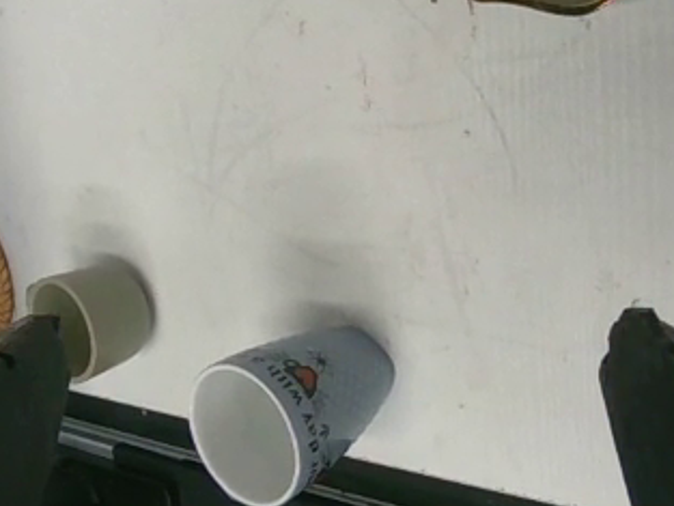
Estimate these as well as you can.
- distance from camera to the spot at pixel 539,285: 0.409 metres.
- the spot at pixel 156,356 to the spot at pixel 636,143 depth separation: 0.228 metres.
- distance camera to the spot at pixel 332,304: 0.488 metres.
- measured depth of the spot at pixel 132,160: 0.564 metres.
